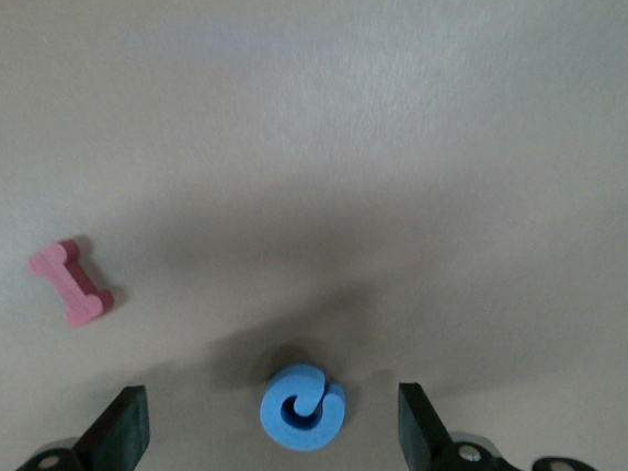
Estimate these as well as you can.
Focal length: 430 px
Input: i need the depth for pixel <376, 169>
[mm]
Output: 156 mm
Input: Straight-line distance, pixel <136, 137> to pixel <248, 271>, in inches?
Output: 2.6 in
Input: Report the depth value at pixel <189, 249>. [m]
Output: 0.163 m
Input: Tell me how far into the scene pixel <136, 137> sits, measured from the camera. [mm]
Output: 157 mm
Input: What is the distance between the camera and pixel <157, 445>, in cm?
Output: 17.7 cm
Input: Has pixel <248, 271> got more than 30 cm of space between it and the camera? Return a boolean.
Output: false
